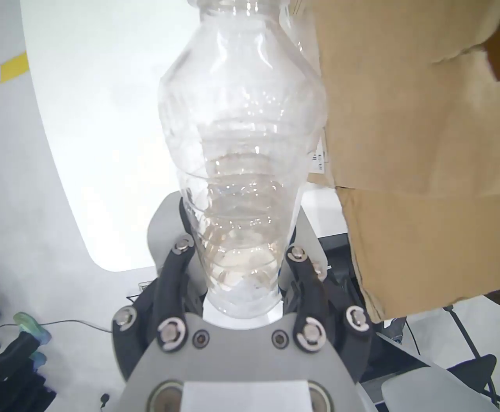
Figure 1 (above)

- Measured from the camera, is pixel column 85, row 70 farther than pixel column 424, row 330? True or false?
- False.
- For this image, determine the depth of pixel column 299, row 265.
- About 9 centimetres.
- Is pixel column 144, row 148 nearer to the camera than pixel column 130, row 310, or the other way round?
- Pixel column 130, row 310.
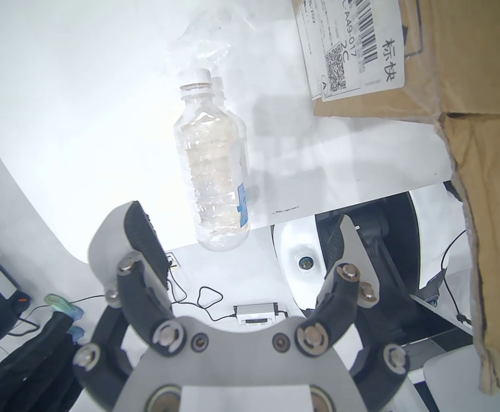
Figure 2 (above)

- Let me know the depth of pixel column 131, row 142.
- About 22 centimetres.
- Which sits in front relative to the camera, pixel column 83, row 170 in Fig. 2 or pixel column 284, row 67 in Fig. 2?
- Pixel column 284, row 67 in Fig. 2.
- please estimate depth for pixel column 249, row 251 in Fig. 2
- About 105 centimetres.
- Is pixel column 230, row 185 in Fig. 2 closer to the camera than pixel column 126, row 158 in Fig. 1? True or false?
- True.
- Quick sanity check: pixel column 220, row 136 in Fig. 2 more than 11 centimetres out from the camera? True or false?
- True.
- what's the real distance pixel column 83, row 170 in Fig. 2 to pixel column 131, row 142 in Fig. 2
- About 8 centimetres.
